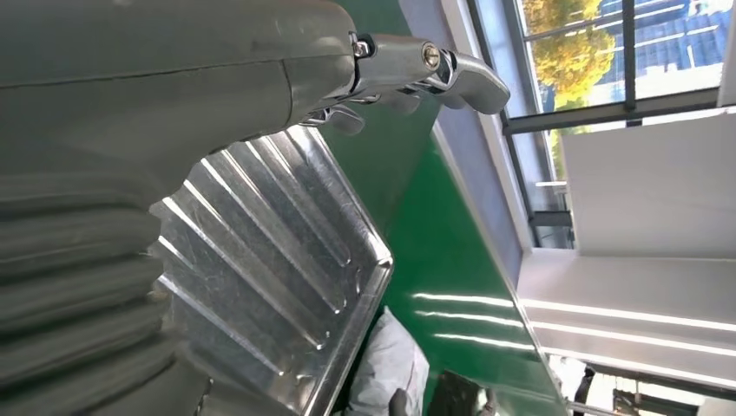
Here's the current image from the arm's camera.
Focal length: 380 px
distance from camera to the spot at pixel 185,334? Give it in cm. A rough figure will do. approximately 29 cm
